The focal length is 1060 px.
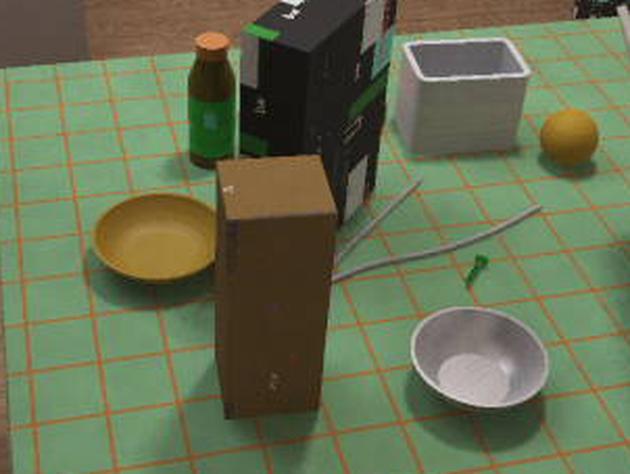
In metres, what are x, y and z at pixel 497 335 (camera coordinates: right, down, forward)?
(0.145, 0.078, 0.853)

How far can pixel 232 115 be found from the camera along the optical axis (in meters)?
1.004

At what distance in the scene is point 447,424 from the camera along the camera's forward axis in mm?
802

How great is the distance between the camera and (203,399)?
31.69 inches

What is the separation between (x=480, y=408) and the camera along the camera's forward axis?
2.554 ft

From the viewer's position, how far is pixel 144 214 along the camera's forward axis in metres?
0.949

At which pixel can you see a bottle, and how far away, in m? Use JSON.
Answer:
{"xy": [211, 103], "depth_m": 0.980}

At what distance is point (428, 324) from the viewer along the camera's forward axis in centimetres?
84.1

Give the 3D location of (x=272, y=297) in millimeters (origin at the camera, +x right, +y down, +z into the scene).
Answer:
(-29, 41, 719)

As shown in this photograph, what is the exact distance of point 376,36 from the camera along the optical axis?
881 millimetres

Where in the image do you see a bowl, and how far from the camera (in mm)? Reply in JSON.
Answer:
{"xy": [478, 358], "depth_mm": 851}

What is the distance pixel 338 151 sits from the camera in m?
0.898

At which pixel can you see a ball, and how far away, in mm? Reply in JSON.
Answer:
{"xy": [568, 136], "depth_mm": 1031}
